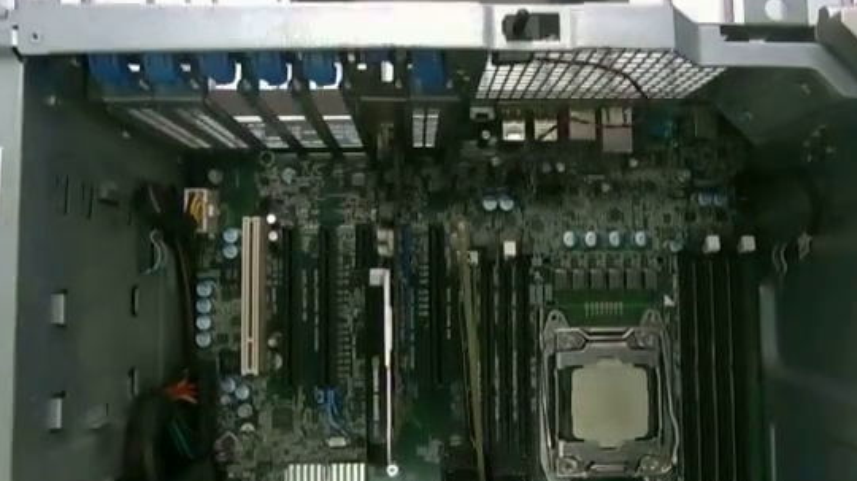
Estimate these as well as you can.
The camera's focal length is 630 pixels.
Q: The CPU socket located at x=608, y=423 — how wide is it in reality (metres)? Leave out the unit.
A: 0.073
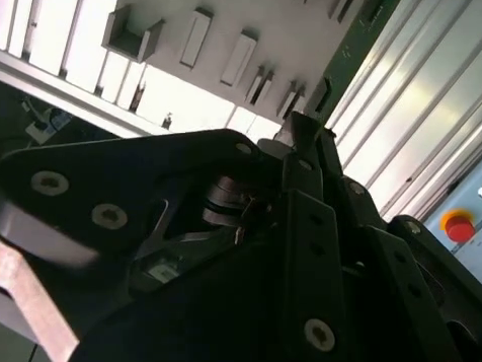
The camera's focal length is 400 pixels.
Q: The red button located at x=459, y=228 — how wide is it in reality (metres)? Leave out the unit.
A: 0.028
